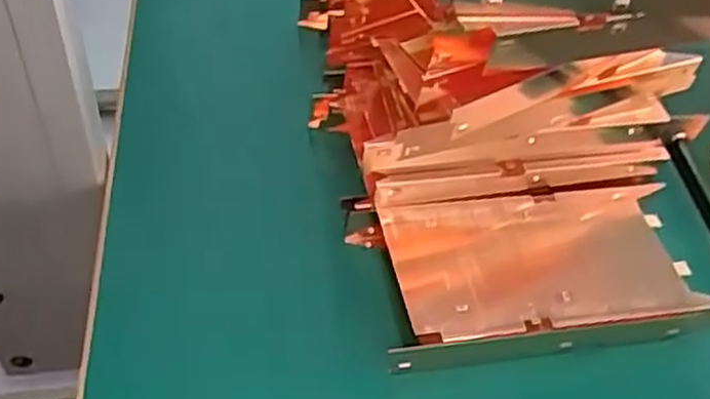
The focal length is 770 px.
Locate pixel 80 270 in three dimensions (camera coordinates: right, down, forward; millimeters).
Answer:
(-169, 43, 469)

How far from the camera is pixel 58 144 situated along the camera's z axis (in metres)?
0.405

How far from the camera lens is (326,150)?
0.495 meters

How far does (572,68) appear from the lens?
0.380 m

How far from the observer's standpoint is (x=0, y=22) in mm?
347

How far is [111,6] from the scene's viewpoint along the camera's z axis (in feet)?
2.386

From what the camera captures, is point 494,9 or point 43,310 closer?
point 494,9

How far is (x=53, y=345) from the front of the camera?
530 mm

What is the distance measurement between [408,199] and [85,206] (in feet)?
0.606

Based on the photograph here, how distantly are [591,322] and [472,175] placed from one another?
0.096 metres

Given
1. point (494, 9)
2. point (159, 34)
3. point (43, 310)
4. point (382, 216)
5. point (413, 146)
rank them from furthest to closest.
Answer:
1. point (159, 34)
2. point (43, 310)
3. point (382, 216)
4. point (413, 146)
5. point (494, 9)

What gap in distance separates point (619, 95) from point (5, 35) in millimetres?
309

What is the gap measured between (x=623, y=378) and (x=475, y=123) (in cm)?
18.2

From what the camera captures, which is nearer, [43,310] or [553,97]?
[553,97]

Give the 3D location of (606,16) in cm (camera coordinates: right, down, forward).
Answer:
(11.1, -8.1, 34.5)

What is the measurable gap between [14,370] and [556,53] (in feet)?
1.436

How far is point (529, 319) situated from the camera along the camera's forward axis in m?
0.380

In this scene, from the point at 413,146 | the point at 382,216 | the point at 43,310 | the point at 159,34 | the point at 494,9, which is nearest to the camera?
the point at 494,9

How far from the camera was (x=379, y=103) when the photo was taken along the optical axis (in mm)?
468

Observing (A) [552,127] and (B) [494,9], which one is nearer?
(B) [494,9]

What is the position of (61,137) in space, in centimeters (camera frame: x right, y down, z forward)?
(-15.6, -3.3, 40.2)

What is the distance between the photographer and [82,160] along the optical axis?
418 millimetres
